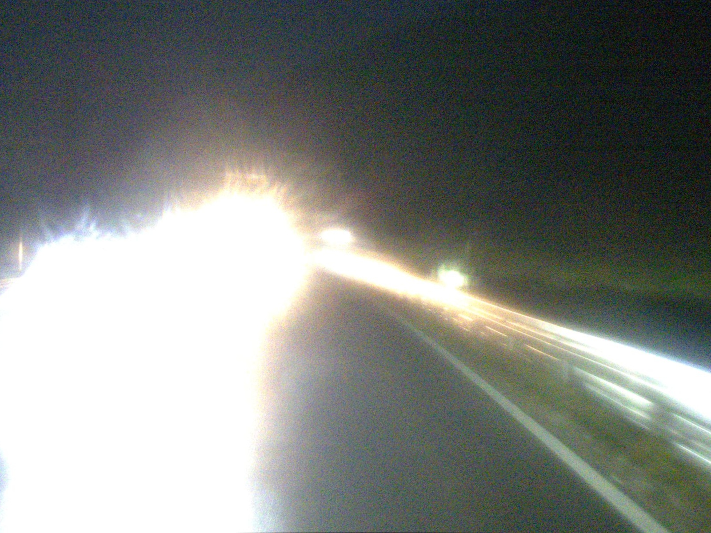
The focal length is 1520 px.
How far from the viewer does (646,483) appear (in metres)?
9.57

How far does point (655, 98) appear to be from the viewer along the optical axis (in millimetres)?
32009

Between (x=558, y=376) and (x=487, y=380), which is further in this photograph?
(x=487, y=380)

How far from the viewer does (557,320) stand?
24.8m

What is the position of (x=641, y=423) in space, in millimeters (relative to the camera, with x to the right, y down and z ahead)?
(2240, 1224, 11933)

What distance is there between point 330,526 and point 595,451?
3501 mm

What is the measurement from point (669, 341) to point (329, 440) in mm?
7711

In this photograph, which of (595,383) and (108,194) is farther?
(108,194)

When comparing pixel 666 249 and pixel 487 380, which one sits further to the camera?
pixel 666 249

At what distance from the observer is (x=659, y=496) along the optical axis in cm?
910

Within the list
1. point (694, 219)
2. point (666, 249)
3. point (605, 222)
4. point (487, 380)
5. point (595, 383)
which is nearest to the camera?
point (595, 383)

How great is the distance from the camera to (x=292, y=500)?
29.9ft

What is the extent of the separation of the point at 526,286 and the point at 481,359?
1428cm

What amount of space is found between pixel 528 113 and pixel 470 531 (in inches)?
2441

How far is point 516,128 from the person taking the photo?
66.3 m

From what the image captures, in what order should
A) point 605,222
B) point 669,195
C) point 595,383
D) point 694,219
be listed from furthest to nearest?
point 605,222 > point 669,195 > point 694,219 > point 595,383

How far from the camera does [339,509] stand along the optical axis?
8.66 metres

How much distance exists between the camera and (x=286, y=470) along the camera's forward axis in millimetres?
10402

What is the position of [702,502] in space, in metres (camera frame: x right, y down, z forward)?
(1.98, 1.34, 8.66)

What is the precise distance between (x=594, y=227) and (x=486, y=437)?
85.8ft

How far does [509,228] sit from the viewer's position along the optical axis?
172 feet

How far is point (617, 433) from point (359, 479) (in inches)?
112

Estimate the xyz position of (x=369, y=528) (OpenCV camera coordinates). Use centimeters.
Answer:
(8, 141, 827)
